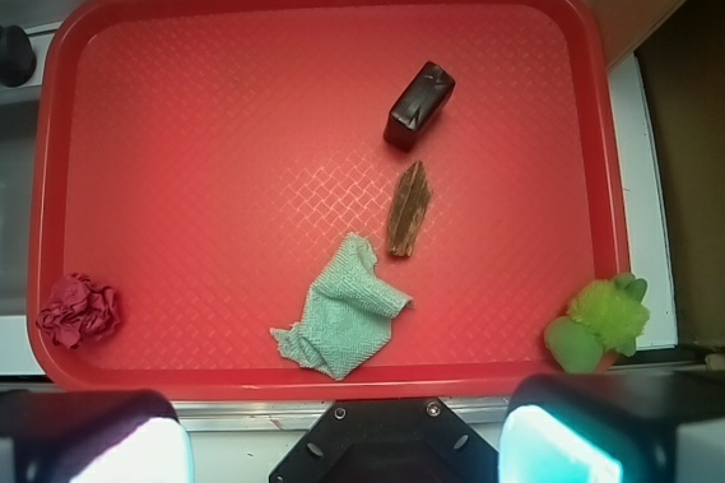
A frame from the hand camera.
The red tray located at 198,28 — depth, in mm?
309 mm from the camera.

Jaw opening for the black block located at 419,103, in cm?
Close to 2.6 cm.

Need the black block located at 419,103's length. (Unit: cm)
5.7 cm, roughly.

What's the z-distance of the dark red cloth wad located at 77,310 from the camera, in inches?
10.5 in, roughly.

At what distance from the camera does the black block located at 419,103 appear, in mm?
It's about 255 mm away.

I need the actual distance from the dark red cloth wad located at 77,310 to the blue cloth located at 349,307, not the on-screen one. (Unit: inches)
Close to 7.0 in.

